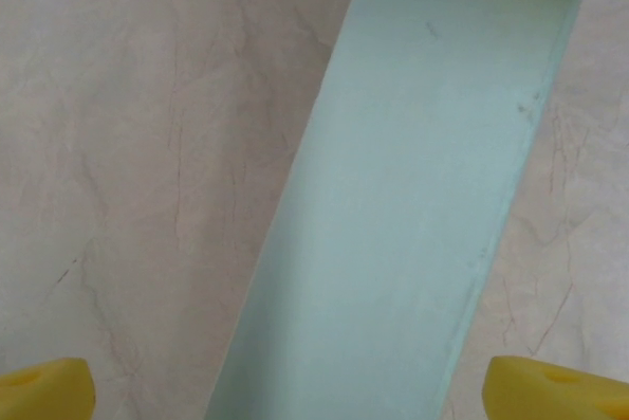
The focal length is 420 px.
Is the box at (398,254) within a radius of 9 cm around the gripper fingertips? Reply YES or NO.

YES

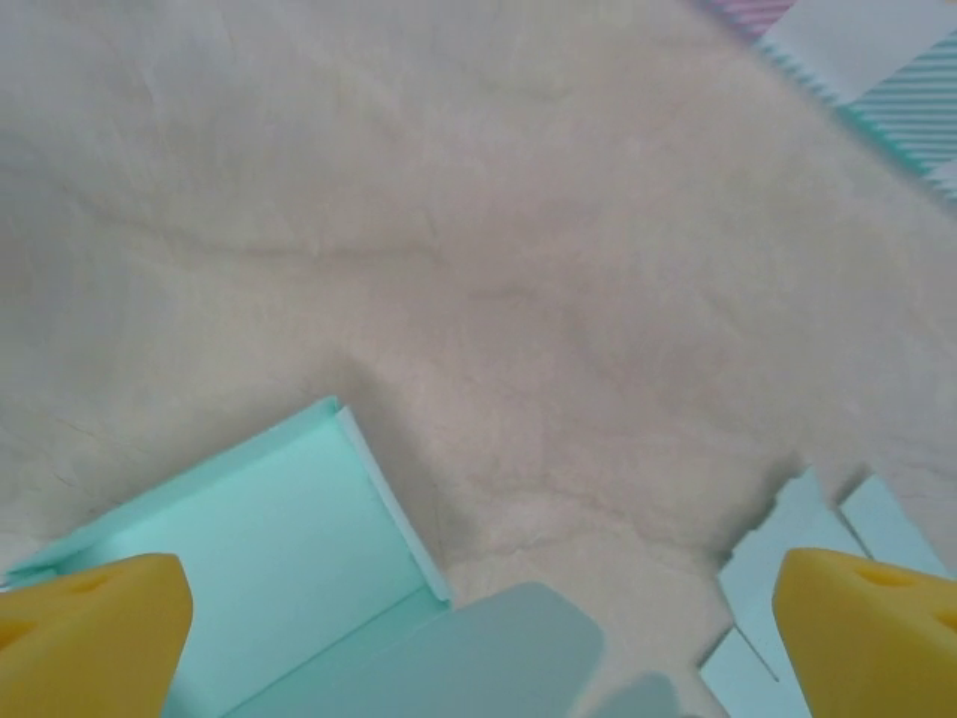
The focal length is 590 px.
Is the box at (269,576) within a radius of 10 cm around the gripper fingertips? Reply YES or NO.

NO

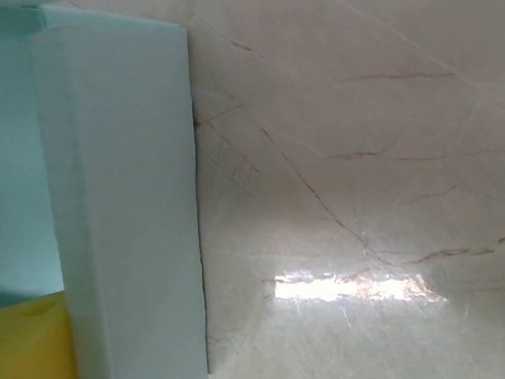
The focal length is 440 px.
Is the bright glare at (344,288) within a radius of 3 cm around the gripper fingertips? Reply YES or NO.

YES

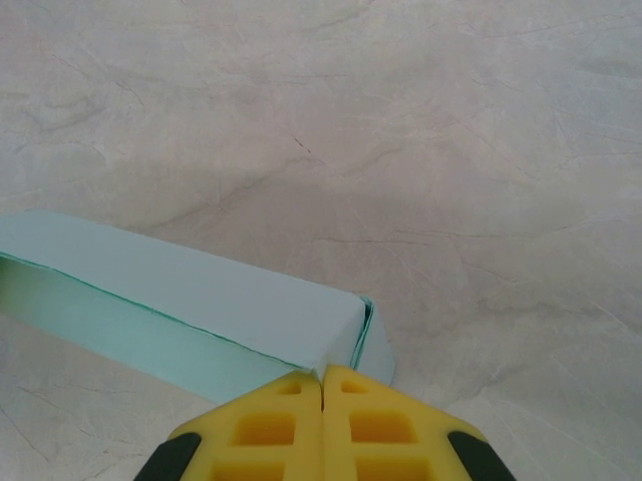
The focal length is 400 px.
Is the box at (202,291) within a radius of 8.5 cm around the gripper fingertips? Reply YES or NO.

YES

